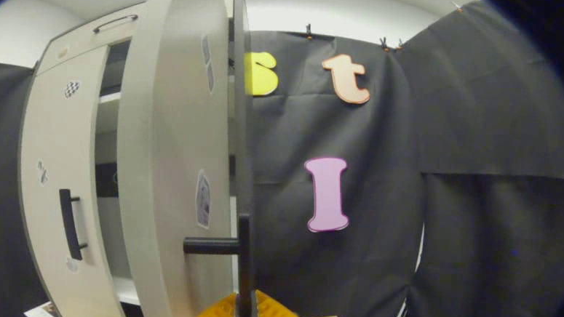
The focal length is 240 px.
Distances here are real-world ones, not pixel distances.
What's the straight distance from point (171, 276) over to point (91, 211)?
about 347 mm

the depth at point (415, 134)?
about 933 mm

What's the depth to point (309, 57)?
about 971 mm

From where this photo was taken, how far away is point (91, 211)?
about 291 mm

